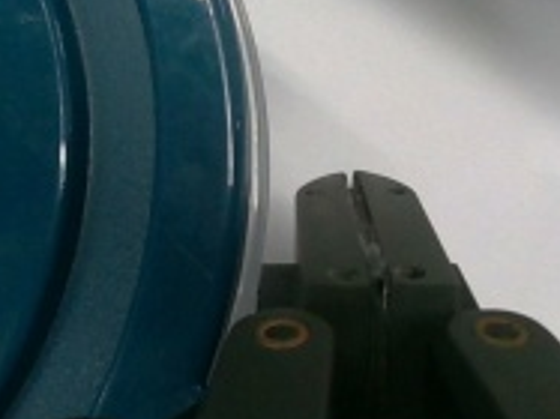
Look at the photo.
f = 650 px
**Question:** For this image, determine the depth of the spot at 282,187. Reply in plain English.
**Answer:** It's about 14.4 cm away.

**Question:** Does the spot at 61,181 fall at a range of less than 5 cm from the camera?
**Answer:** no

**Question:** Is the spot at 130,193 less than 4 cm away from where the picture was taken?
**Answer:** no

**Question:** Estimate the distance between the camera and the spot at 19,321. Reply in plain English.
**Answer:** I'd estimate 8.3 cm.

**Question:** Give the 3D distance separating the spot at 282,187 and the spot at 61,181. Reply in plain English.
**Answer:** My estimate is 6.6 cm.

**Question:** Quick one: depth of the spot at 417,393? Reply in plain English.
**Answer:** Depth: 7.6 cm.

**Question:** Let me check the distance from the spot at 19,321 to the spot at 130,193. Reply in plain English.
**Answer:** Around 2.1 cm, point to point.

